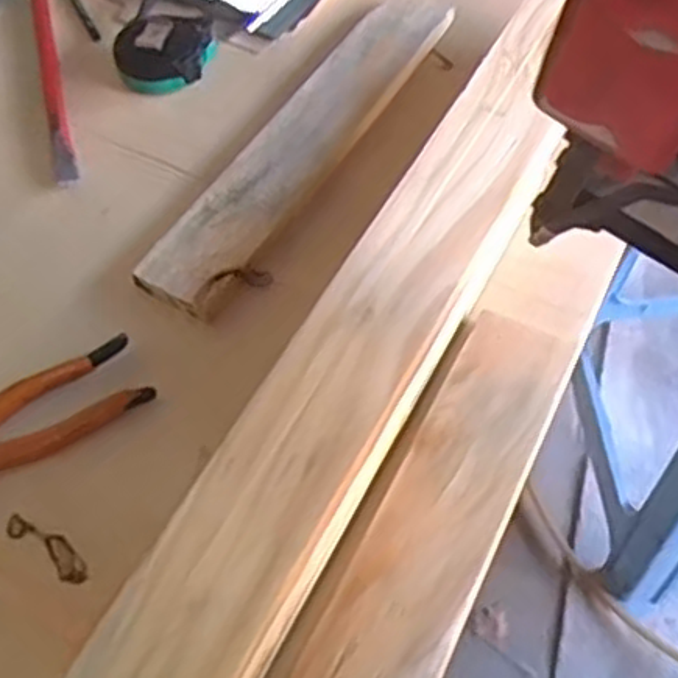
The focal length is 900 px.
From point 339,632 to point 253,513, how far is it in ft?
0.24

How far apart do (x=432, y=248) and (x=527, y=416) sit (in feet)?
0.35

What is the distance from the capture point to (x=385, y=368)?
1.539 feet

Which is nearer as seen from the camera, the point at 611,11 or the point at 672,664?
the point at 611,11

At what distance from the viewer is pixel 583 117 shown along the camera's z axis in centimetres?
34.4

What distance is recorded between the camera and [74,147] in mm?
649

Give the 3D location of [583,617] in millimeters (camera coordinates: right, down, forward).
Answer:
(284, 323, 1047)

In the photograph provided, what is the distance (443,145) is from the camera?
55.7 cm

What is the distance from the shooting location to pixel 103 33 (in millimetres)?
740

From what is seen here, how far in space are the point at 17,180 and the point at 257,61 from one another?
0.20m

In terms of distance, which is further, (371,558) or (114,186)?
(114,186)

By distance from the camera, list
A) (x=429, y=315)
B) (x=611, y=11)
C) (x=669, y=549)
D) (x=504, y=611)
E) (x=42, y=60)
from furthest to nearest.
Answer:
(x=504, y=611)
(x=669, y=549)
(x=42, y=60)
(x=429, y=315)
(x=611, y=11)

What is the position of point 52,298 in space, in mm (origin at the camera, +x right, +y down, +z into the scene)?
(-185, -26, 582)

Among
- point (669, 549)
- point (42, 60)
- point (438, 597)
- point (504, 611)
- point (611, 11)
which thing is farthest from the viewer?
point (504, 611)

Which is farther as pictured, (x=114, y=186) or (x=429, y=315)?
(x=114, y=186)

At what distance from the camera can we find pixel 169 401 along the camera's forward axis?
21.00 inches

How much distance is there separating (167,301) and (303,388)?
0.490 feet

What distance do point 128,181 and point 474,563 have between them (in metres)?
0.36

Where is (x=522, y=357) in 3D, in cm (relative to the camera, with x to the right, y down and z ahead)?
(10.7, 1.1, 52.3)

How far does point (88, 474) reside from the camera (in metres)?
0.51

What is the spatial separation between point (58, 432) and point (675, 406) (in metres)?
0.91

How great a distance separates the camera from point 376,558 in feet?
1.49

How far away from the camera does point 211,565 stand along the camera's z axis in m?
0.41
